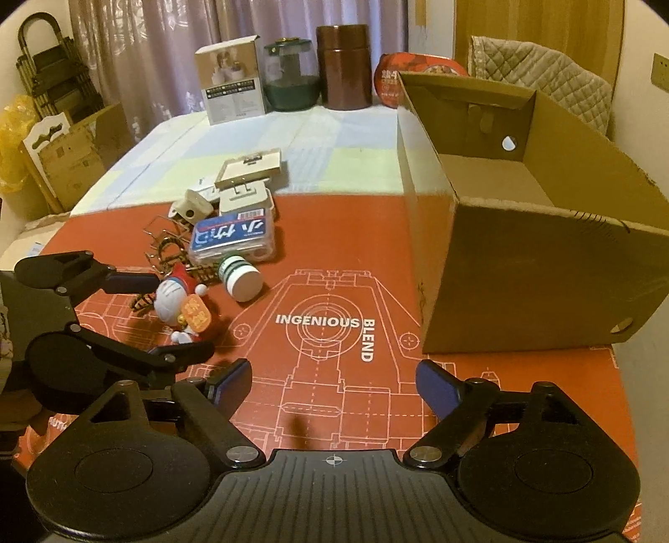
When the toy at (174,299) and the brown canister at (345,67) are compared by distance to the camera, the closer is the toy.
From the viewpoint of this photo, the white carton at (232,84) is 53.3 cm away.
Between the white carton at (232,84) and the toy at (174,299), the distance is 54.7 cm.
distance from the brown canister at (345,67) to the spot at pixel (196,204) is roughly 43.2 cm
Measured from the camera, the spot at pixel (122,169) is 51.9 cm away.
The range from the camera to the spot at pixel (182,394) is 8.1 cm.
